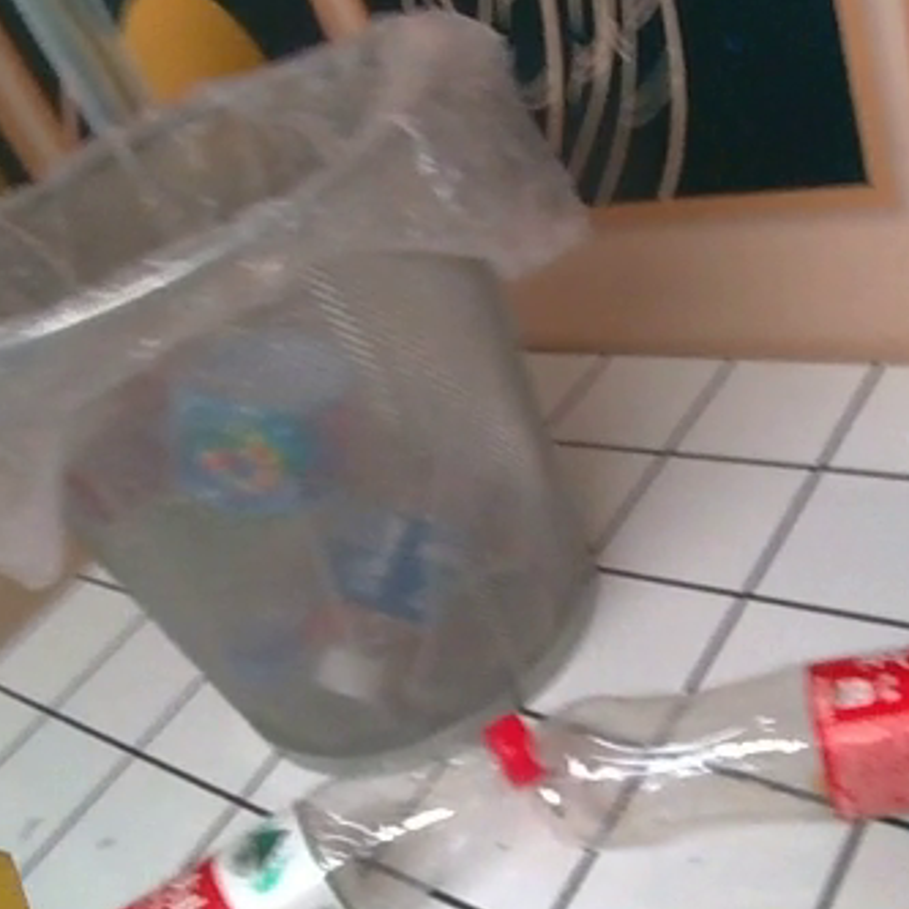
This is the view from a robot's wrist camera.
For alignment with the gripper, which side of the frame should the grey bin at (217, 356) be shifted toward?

Right.

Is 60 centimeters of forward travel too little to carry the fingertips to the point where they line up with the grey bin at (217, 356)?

No.

